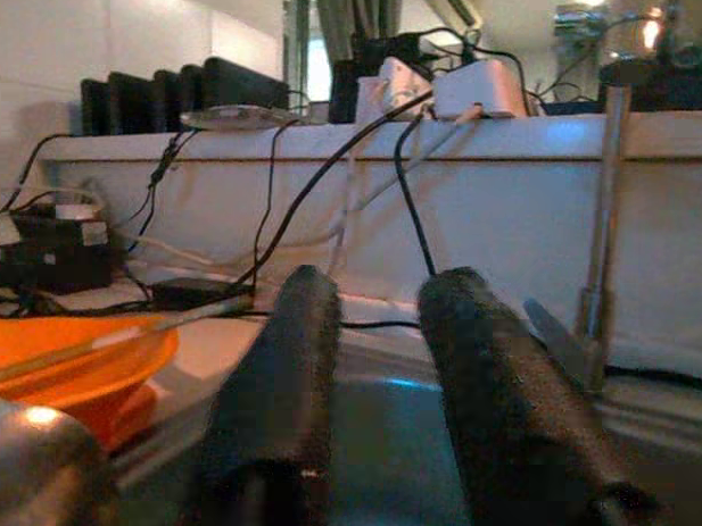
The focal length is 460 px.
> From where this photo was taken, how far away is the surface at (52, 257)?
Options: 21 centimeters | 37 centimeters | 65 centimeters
65 centimeters
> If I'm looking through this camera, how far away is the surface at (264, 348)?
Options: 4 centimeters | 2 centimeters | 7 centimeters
7 centimeters
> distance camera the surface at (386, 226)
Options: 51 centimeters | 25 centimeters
51 centimeters
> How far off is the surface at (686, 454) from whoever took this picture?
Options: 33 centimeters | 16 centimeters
33 centimeters
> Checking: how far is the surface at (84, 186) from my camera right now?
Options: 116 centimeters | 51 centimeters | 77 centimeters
77 centimeters
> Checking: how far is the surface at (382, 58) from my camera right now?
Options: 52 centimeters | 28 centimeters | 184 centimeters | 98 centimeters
52 centimeters
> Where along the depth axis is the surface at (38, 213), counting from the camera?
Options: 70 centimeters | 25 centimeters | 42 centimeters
70 centimeters
